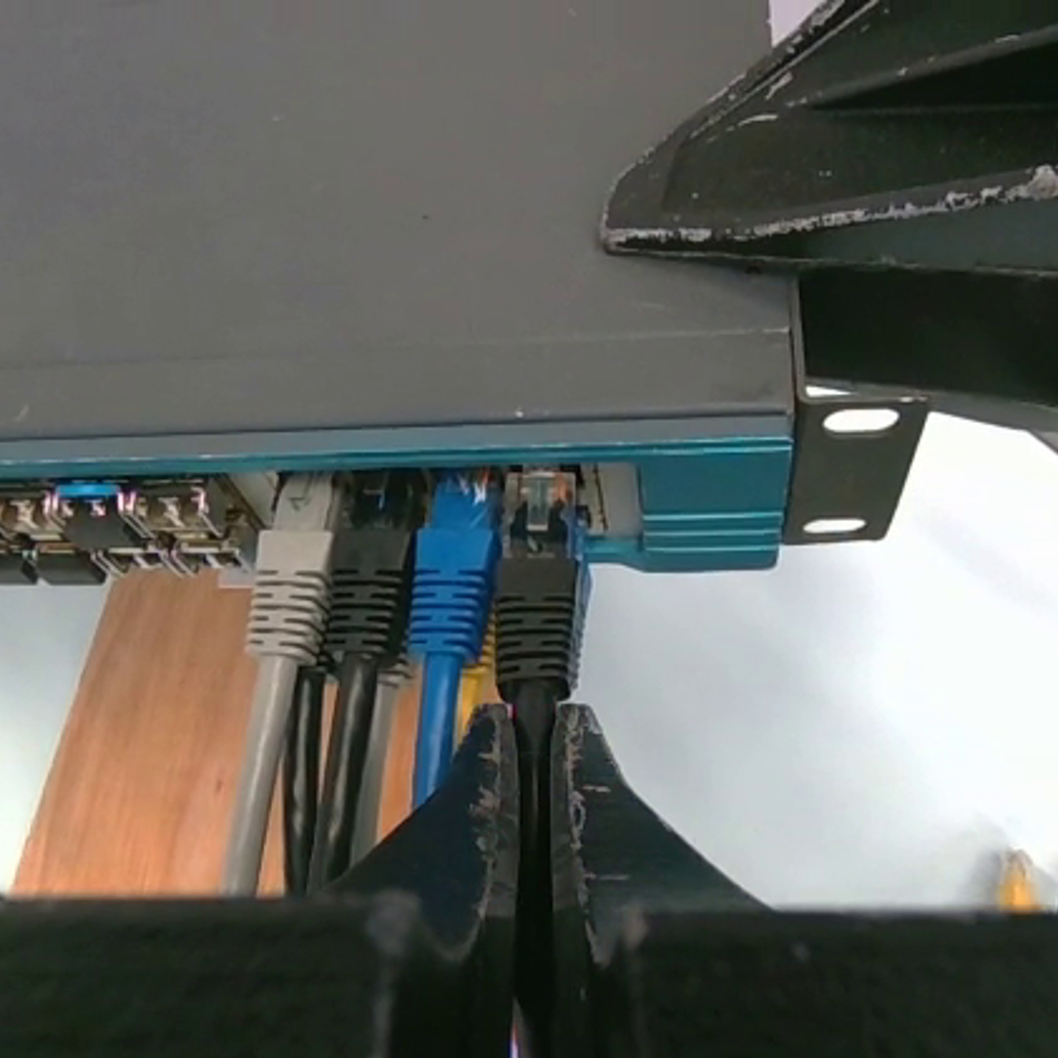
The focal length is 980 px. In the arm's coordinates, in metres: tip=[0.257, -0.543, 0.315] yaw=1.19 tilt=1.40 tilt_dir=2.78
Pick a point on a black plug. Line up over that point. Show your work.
Black plug: at (539, 616)
Spot straight below the gripper: (634, 1005)
Error right in the image ≈ 0.001 m
Error up in the image ≈ 0.017 m
Image right, in the arm's axes = (cos(yaw), sin(yaw)) = (cos(1.19), sin(1.19)) = (0.372, 0.928)
Image up, in the arm's axes = (-sin(yaw), cos(yaw)) = (-0.928, 0.372)
Move = error right × image right + error up × image up = 0.001 × (0.372, 0.928) + 0.017 × (-0.928, 0.372) = (-0.015, 0.007) m
New position = tip + move = (0.257, -0.543) + (-0.015, 0.007) = (0.242, -0.536) m
Length of the move = √((-0.015)² + 0.007²) = 0.017 m
Lined up before the move (within 0.02 m)? 0.017 < 0.02, so yes
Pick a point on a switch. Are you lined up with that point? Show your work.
Switch: at (242, 202)
Spot straight below the gripper: (634, 1005)
Error right in the image ≈ -0.056 m
Error up in the image ≈ 0.105 m
Image right, in the arm's axes = (cos(yaw), sin(yaw)) = (cos(1.19), sin(1.19)) = (0.372, 0.928)
Image up, in the arm's axes = (-sin(yaw), cos(yaw)) = (-0.928, 0.372)
Move = error right × image right + error up × image up = -0.056 × (0.372, 0.928) + 0.105 × (-0.928, 0.372) = (-0.118, -0.013) m
New position = tip + move = (0.257, -0.543) + (-0.118, -0.013) = (0.139, -0.556) m
Length of the move = √((-0.118)² + (-0.013)²) = 0.119 m
Lined up (within 0.02 m)? 0.119 ≥ 0.02, so no
